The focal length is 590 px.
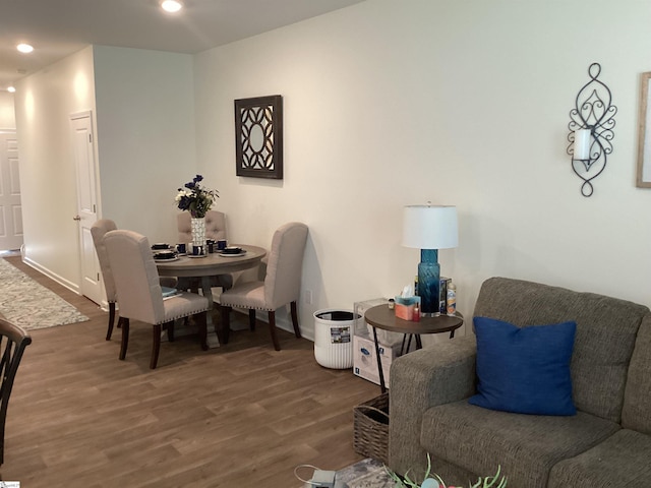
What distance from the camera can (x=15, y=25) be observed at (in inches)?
179

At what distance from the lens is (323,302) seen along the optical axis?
4.66m

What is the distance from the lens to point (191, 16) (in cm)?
433

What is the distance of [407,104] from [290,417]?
6.74 feet

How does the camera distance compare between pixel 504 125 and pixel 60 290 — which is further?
pixel 60 290

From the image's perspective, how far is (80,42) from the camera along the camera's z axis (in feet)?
17.0

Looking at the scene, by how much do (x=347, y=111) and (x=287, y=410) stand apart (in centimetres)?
211

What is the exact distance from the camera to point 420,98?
3.64 meters

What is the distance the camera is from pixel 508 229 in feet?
10.6

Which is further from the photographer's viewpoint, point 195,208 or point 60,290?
point 60,290

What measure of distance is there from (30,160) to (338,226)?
5.03m

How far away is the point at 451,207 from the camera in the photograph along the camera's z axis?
320 cm

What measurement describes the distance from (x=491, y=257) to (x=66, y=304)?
4440mm

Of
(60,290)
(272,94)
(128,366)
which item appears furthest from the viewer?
(60,290)

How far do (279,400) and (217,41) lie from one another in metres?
3.29

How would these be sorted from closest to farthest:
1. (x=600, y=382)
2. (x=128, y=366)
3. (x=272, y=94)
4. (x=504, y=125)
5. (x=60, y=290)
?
(x=600, y=382)
(x=504, y=125)
(x=128, y=366)
(x=272, y=94)
(x=60, y=290)

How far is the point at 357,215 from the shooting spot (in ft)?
13.9

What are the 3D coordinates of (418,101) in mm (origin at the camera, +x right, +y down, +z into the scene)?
(582, -893, 3658)

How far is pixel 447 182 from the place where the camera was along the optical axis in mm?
3531

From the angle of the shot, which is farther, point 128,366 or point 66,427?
point 128,366

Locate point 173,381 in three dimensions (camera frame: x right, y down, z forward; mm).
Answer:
(-1014, 919, 3904)

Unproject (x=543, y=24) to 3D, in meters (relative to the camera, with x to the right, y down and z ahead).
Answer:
(1.10, -1.11, 2.96)

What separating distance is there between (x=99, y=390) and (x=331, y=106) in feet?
8.32
